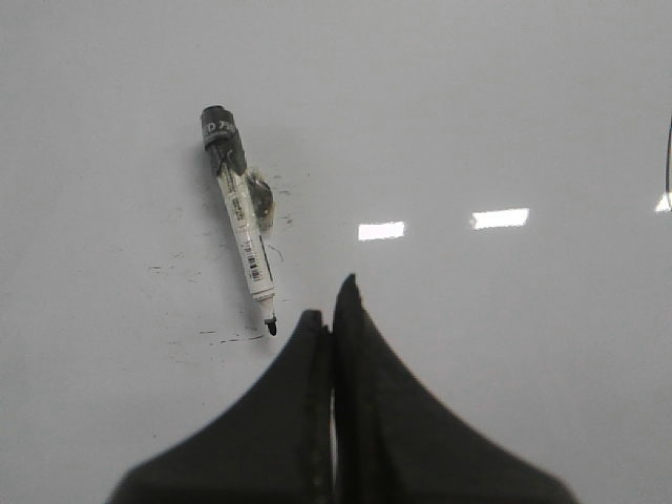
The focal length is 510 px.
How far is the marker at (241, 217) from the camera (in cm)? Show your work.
Actual span ≈ 13.9 cm
Edges: (212, 106), (272, 334)
Span in the image = sqrt((272 - 212)^2 + (334 - 106)^2) = 236 px
Depth = focal length * actual span / span in the image = 510 * 13.9 / 236 = 30.0 cm
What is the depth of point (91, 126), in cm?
32.8
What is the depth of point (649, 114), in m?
0.333
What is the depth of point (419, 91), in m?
0.332
